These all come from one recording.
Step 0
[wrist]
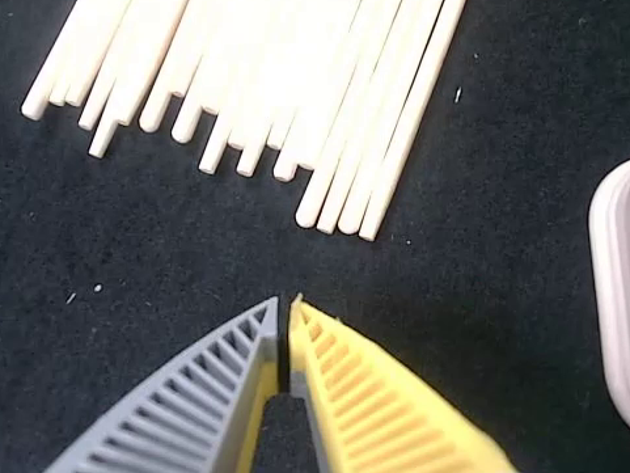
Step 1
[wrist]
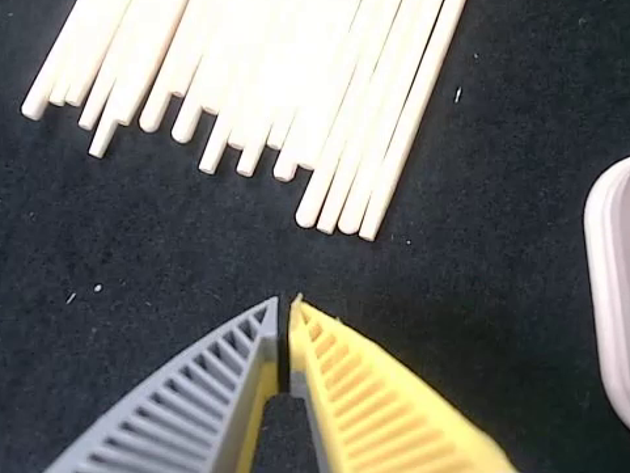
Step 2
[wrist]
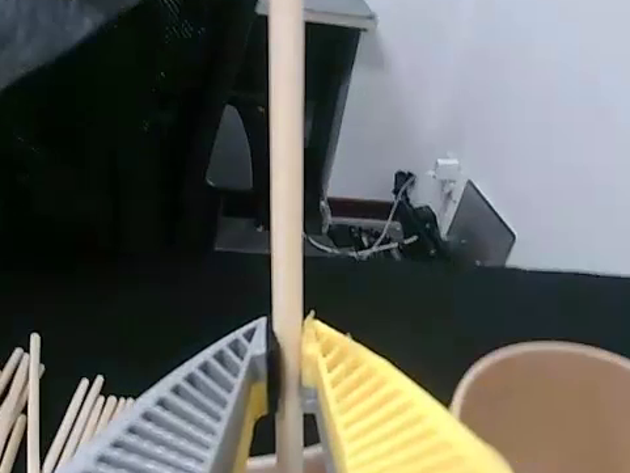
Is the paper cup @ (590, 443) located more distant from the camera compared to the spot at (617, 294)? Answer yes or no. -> No.
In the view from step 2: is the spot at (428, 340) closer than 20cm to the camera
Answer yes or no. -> No.
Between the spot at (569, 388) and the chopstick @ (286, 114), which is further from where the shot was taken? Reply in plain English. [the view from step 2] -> the spot at (569, 388)
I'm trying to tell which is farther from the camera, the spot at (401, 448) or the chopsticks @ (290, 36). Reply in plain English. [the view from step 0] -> The chopsticks @ (290, 36) is farther.
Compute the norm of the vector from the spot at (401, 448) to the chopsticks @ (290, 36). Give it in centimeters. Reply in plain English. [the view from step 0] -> I get 12.3cm.
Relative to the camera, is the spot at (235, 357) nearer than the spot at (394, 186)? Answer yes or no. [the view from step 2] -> Yes.
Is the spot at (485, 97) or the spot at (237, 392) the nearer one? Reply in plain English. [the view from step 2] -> The spot at (237, 392) is closer.
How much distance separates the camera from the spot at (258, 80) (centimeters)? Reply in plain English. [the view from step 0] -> That's 17.1cm.
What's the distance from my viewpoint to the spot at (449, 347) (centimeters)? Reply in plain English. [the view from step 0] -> It's about 14.8cm away.
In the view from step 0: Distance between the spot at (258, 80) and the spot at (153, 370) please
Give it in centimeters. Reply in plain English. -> I get 8.5cm.
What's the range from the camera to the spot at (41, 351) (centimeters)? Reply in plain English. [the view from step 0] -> About 16.1cm.
